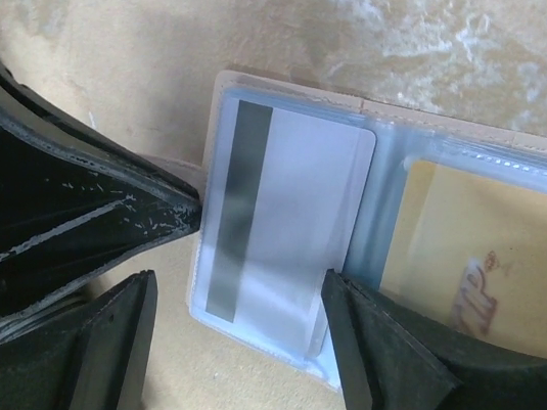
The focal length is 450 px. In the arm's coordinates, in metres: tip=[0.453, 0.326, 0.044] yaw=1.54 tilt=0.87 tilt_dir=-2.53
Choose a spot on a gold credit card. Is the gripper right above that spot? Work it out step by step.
Gold credit card: at (514, 260)
Spot straight below the gripper: (274, 276)
Error right in the image ≈ 0.077 m
Error up in the image ≈ 0.016 m
Image right, in the arm's axes = (cos(yaw), sin(yaw)) = (cos(1.54), sin(1.54)) = (0.031, 1.000)
Image up, in the arm's axes = (-sin(yaw), cos(yaw)) = (-1.000, 0.031)
Move = error right · image right + error up · image up = 0.077 · (0.031, 1.000) + 0.016 · (-1.000, 0.031) = (-0.014, 0.077) m
Goal = tip + move = (0.453, 0.326) + (-0.014, 0.077) = (0.439, 0.403) m
Distance to move = √((-0.014)² + 0.077²) = 0.078 m
Lined up (within 0.02 m)? 0.078 ≥ 0.02, so no
